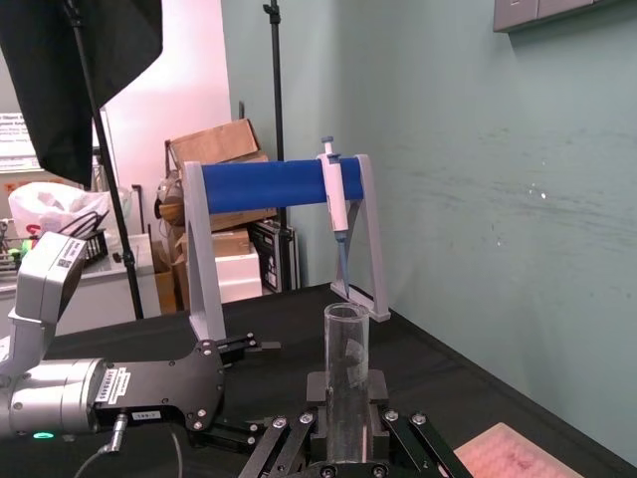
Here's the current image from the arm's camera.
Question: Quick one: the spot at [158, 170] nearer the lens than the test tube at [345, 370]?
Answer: no

